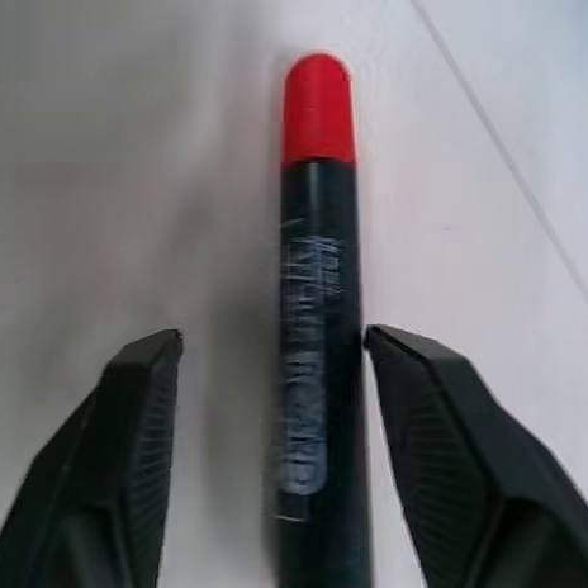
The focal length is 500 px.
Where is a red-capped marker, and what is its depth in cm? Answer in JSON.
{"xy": [322, 512], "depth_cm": 9.3}
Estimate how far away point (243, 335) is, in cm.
10.6
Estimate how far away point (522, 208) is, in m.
0.141
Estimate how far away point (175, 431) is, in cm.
9.6
